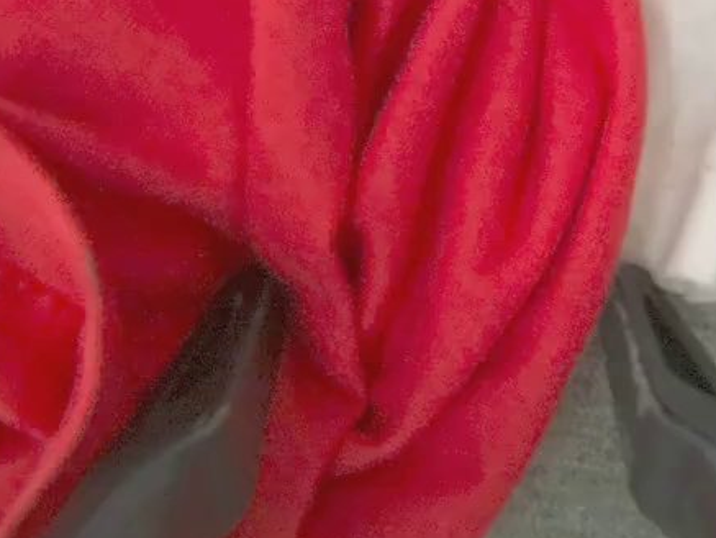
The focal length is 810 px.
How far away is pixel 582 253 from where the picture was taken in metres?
0.098

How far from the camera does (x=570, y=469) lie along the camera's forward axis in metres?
0.116

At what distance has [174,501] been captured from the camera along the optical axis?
74mm

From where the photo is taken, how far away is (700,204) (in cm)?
10.3

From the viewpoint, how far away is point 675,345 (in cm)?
8.9

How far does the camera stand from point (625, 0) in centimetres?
9.9

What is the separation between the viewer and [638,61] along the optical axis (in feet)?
0.328

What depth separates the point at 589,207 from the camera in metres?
0.099

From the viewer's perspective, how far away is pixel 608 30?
10.1 centimetres
